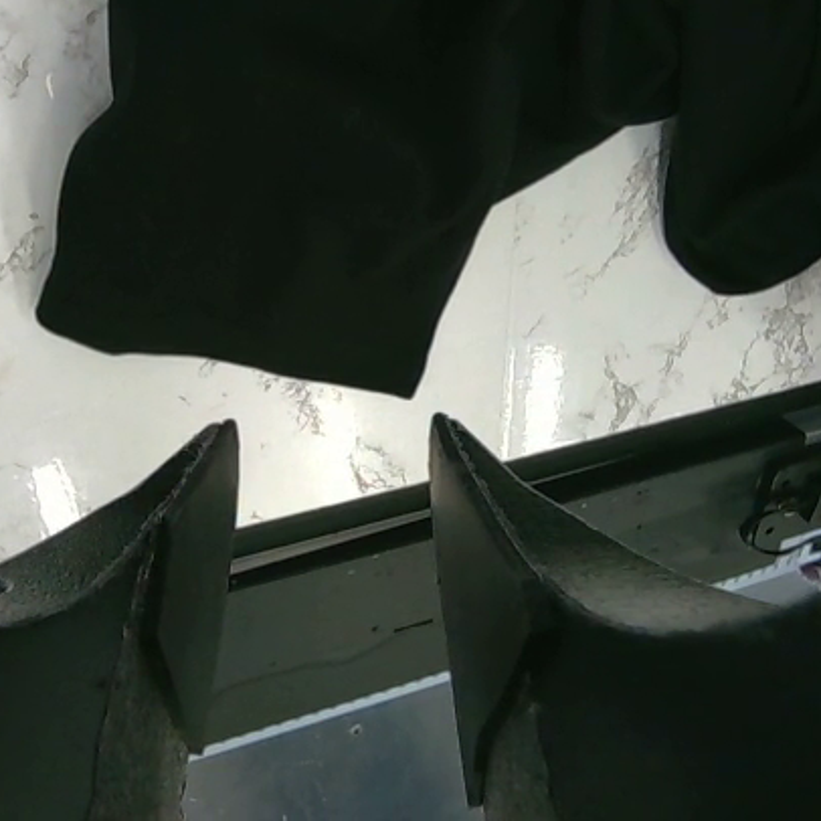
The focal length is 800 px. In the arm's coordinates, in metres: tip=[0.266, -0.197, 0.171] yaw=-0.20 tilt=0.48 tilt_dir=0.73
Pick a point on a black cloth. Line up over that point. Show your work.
Black cloth: pixel (365, 41)
Where the gripper would land: (213, 208)
Error right in the image ≈ 0.048 m
Error up in the image ≈ 0.052 m
Image right, in the arm's axes = (cos(yaw), sin(yaw)) = (cos(-0.20), sin(-0.20)) = (0.980, -0.199)
Image up, in the arm's axes = (-sin(yaw), cos(yaw)) = (0.199, 0.980)
Move = error right × image right + error up × image up = 0.048 × (0.980, -0.199) + 0.052 × (0.199, 0.980) = (0.057, 0.041) m
New position = tip + move = (0.266, -0.197) + (0.057, 0.041) = (0.323, -0.156) m
Length of the move = √(0.057² + 0.041²) = 0.070 m
Lined up before the move (within 0.02 m)? 0.070 ≥ 0.02, so no
